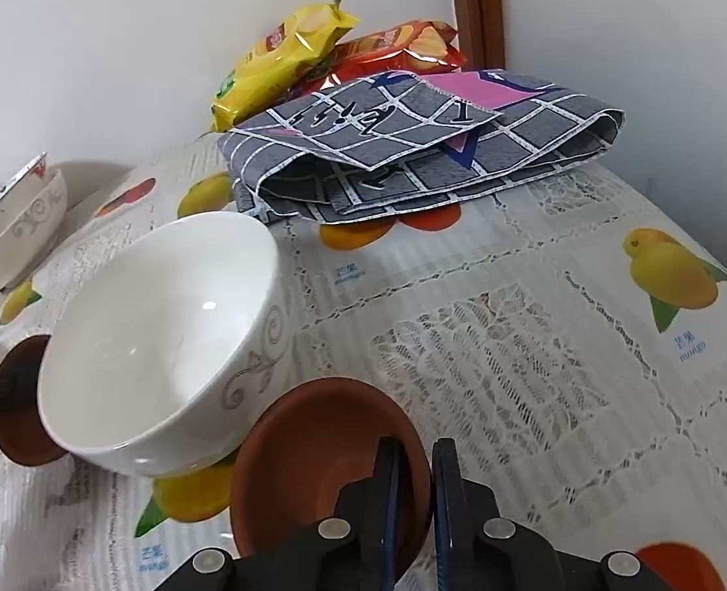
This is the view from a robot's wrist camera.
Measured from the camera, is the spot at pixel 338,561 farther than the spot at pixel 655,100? no
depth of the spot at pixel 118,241 32.5 centimetres
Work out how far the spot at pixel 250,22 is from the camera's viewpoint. 43.7 centimetres
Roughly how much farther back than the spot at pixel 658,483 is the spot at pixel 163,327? 8.9 centimetres
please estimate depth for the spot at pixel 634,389 12.9 centimetres
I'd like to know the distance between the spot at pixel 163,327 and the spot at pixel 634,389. 22.0 centimetres
